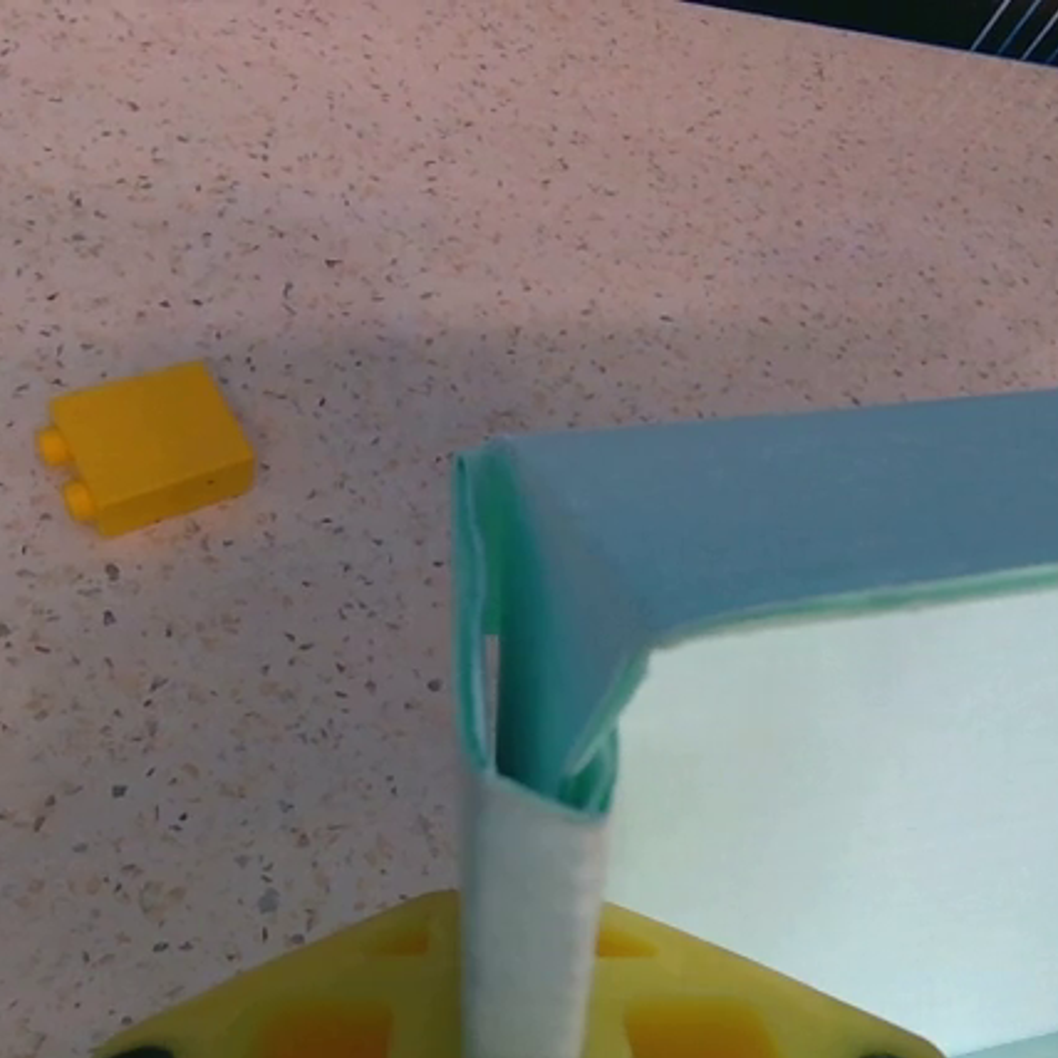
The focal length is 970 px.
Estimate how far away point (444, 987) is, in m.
0.07
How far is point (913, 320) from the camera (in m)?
0.36
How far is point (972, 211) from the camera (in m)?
0.41
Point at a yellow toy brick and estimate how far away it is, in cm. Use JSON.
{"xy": [157, 447], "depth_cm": 22.5}
